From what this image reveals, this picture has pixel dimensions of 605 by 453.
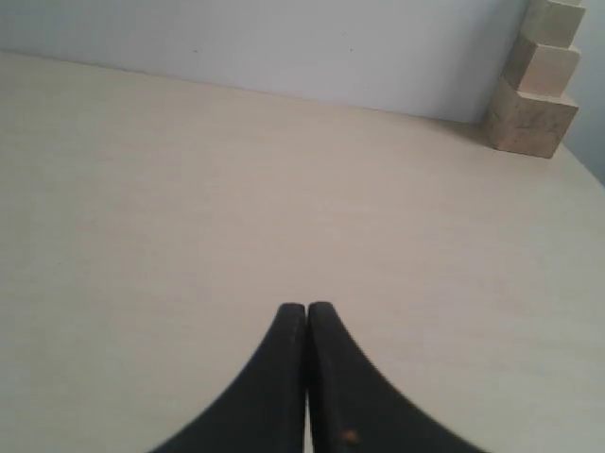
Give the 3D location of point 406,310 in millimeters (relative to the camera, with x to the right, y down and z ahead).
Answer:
(83, 80, 365)

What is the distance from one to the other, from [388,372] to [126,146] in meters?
0.35

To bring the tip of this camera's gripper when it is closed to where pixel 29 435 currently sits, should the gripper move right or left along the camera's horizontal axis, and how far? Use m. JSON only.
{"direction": "left", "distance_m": 0.145}

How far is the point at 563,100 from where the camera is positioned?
0.60m

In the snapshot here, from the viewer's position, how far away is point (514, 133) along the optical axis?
0.61 meters

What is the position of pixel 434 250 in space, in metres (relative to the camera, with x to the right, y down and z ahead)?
(0.124, 0.039, 0.432)

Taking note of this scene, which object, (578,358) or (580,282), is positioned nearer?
(578,358)

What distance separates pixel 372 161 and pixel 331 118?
0.11 meters

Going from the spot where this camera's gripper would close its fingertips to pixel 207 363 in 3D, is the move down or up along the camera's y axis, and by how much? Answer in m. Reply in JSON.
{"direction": "down", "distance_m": 0.066}

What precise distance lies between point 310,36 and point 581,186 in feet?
1.29

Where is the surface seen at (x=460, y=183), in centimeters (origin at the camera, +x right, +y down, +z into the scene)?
(18.6, -2.9, 54.4)

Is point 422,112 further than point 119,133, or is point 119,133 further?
point 422,112

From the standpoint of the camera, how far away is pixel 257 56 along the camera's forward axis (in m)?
0.63

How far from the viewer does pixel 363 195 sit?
488 millimetres

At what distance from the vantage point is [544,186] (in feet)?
1.88

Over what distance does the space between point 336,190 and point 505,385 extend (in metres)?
0.24

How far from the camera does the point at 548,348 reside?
0.36 metres

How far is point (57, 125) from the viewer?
1.646 feet

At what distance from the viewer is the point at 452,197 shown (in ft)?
1.68

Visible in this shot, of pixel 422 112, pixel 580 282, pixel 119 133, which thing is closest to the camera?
pixel 580 282

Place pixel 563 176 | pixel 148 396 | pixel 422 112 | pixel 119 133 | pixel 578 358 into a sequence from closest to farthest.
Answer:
1. pixel 148 396
2. pixel 578 358
3. pixel 119 133
4. pixel 563 176
5. pixel 422 112

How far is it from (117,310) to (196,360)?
2.66 inches

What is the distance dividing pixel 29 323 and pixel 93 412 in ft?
0.27

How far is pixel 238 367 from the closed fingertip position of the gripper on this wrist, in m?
0.20

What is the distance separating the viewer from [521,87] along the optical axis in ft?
1.96

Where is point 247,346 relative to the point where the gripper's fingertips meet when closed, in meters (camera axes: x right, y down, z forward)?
(-0.038, 0.060, 0.194)
